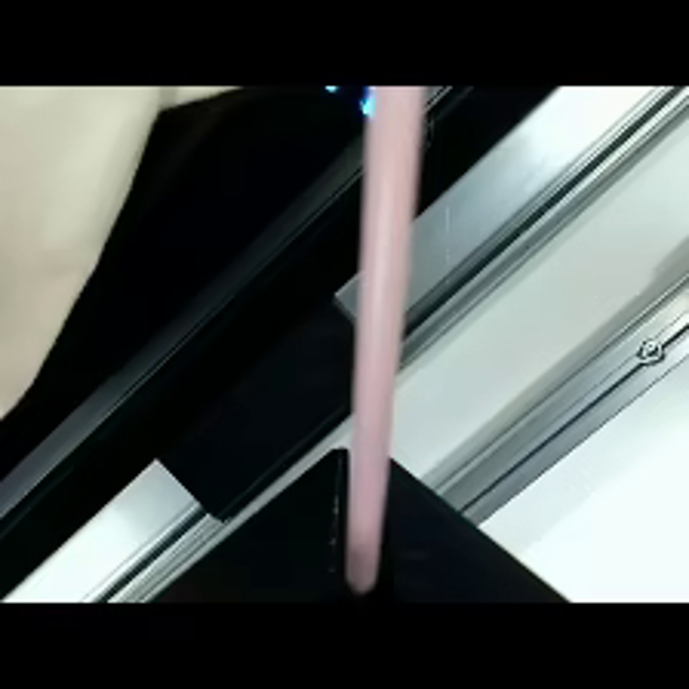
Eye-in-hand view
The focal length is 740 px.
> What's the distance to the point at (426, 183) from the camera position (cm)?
28.6cm or so.
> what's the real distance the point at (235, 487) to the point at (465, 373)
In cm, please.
Around 10.2cm, point to point.
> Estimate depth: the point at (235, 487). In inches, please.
The point at (235, 487) sits about 11.6in away.
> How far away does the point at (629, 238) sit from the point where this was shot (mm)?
About 269mm from the camera.
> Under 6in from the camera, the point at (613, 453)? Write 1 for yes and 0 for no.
0
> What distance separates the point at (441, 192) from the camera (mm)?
285mm.
